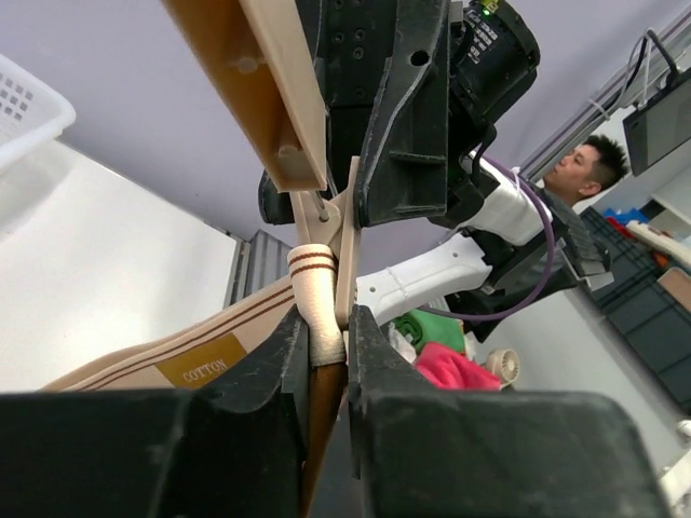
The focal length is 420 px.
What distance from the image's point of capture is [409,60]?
172 millimetres

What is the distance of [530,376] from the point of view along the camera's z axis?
2215 millimetres

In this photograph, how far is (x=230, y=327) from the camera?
173mm

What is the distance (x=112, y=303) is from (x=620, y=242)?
251.3 centimetres

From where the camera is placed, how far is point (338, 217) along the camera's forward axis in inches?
5.83

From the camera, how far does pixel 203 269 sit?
1.948 feet

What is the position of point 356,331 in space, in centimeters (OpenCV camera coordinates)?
(0.2, 1.8, 11.1)

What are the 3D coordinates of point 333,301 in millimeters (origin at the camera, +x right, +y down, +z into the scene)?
(-5, 12, 137)

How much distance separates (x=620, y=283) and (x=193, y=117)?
223.6 cm

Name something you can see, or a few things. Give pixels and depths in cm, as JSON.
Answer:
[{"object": "clip", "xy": [343, 243], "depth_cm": 14.6}]

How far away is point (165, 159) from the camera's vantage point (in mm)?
655

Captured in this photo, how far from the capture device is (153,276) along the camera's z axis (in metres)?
0.523

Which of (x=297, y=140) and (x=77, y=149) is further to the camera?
(x=77, y=149)

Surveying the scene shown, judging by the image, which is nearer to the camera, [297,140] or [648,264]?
[297,140]

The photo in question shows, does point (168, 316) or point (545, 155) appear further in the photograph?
point (545, 155)

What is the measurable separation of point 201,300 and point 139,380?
0.384 metres

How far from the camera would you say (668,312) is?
1.895m

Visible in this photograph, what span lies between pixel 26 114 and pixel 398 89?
0.495 m
